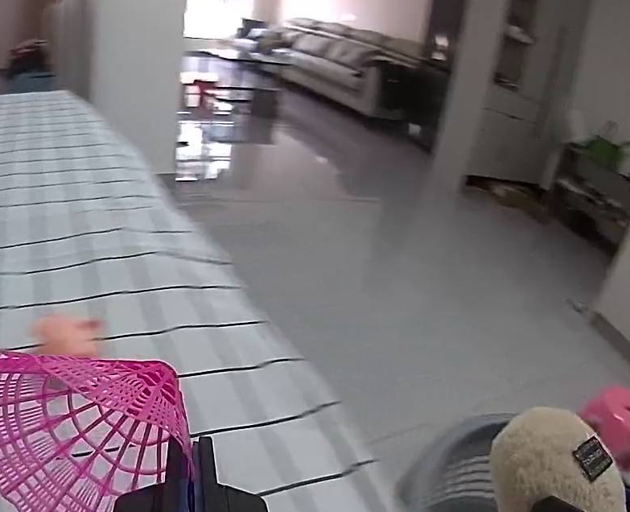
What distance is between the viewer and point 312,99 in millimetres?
5260

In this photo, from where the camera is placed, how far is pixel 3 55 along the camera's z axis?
448.7cm

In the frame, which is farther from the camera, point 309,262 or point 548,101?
point 548,101

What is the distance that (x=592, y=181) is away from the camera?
140.49 inches

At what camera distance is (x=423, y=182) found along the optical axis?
138.03 inches

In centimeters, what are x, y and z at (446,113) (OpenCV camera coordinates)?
(101.1, -106.3, 350.5)

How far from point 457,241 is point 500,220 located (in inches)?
30.71

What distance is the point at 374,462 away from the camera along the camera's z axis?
0.265m

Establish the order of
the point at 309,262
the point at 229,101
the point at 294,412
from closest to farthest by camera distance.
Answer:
the point at 294,412 < the point at 309,262 < the point at 229,101

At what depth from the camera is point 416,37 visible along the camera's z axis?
4525 millimetres

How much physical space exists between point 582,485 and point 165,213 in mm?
428

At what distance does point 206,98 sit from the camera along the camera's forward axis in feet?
13.794

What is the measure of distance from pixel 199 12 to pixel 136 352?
685.5 centimetres

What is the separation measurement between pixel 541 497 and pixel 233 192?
2.439 m

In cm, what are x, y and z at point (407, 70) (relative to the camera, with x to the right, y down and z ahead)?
(92.8, -171.8, 434.7)

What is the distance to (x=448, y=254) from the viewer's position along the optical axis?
248.9 centimetres

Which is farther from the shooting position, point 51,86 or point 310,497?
point 51,86

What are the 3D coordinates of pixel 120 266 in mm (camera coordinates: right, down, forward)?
(-155, 6, 374)

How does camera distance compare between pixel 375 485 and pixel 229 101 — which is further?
pixel 229 101

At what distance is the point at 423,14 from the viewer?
173.47 inches

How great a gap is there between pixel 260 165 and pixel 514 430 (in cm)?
290.3

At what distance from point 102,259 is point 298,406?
0.204 metres

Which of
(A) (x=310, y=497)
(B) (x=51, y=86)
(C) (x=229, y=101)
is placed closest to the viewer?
(A) (x=310, y=497)
